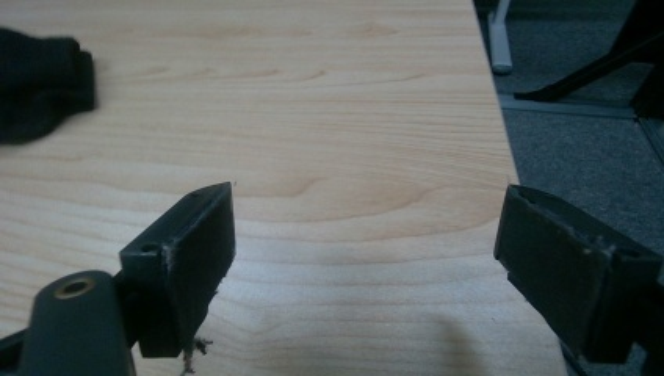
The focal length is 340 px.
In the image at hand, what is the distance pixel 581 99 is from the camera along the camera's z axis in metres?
1.126

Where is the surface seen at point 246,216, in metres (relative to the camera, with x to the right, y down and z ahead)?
(-0.038, 0.013, 0.154)

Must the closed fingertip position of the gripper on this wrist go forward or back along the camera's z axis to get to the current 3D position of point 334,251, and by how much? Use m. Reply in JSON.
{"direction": "forward", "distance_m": 0.027}

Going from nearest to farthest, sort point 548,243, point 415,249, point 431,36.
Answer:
point 548,243 → point 415,249 → point 431,36

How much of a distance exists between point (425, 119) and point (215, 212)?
0.142 meters

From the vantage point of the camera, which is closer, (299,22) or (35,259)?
(35,259)

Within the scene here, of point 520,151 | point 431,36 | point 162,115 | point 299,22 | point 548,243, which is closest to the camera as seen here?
point 548,243

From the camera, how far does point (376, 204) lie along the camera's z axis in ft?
0.505

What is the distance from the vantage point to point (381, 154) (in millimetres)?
175

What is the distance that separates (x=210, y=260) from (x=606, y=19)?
6.065 feet

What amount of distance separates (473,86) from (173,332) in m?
0.207

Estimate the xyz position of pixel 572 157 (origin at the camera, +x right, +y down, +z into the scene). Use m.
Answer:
(0.687, -0.086, 0.963)

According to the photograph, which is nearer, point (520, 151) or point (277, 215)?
point (277, 215)

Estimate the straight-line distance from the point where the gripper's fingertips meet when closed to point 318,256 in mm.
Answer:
36

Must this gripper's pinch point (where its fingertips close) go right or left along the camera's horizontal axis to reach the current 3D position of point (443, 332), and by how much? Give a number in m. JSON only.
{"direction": "right", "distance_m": 0.030}

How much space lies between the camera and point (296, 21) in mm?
291

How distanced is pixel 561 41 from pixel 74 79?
61.24 inches

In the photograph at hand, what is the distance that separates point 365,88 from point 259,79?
0.073 meters

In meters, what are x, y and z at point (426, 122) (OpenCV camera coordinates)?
(0.053, -0.036, 0.190)

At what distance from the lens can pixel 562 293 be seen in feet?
0.230

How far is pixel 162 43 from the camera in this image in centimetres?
27.9

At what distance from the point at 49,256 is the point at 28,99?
0.112 meters

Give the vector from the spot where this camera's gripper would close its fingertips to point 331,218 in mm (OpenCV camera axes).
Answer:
(-9, 7, 38)

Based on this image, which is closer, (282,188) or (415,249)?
(415,249)

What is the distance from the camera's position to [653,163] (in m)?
0.929

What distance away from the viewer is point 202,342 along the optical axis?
4.67 inches

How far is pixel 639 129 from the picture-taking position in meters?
1.017
